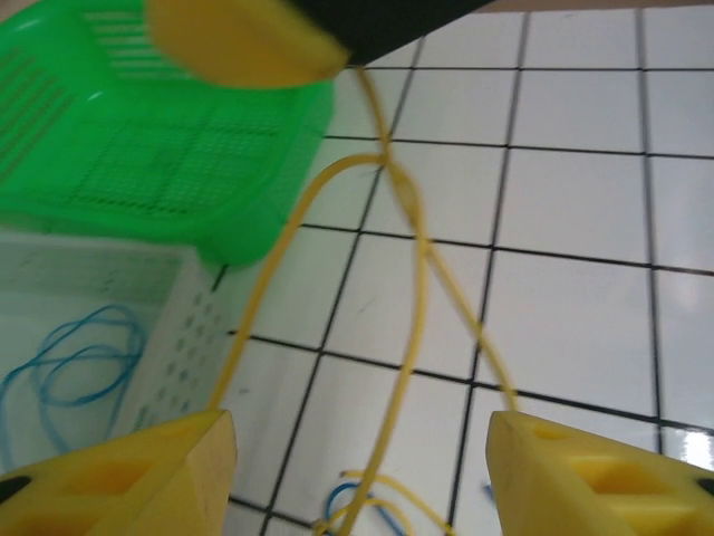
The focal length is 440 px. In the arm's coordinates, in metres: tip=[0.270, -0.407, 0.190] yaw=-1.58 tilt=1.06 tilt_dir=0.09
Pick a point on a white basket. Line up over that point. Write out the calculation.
White basket: at (56, 278)
Spot straight below the gripper: (419, 511)
Offset right in the picture ≈ -0.262 m
Offset up in the picture ≈ 0.158 m
Picture right, in the arm's axes = (cos(yaw), sin(yaw)) = (cos(-1.58), sin(-1.58)) = (-0.009, -1.000)
Picture up, in the arm's axes = (-sin(yaw), cos(yaw)) = (1.000, -0.009)
Move = offset right × picture right + offset up × picture up = -0.262 × (-0.009, -1.000) + 0.158 × (1.000, -0.009) = (0.160, 0.261) m
Goal = tip + move = (0.270, -0.407) + (0.160, 0.261) = (0.430, -0.146) m
Distance to move = √(0.160² + 0.261²) = 0.306 m
Lined up before moving (within 0.02 m)? 0.306 ≥ 0.02, so no
